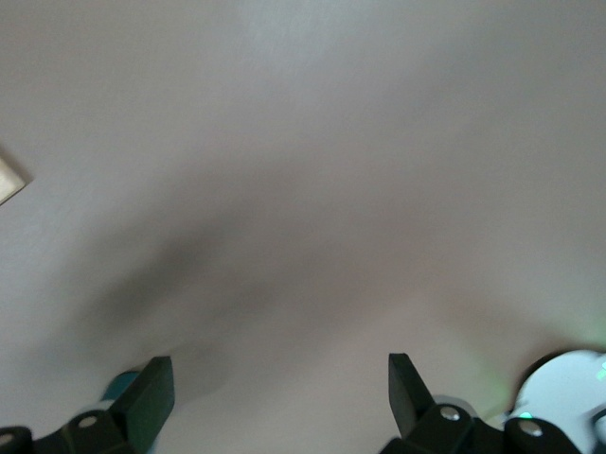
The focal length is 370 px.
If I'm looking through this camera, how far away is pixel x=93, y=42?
0.334 meters

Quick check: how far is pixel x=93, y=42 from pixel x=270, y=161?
0.196 meters

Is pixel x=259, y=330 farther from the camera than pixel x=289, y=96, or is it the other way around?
Pixel x=259, y=330

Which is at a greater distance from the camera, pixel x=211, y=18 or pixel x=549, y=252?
Pixel x=549, y=252

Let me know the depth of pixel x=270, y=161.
0.392 meters

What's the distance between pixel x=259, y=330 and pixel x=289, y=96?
0.280 meters

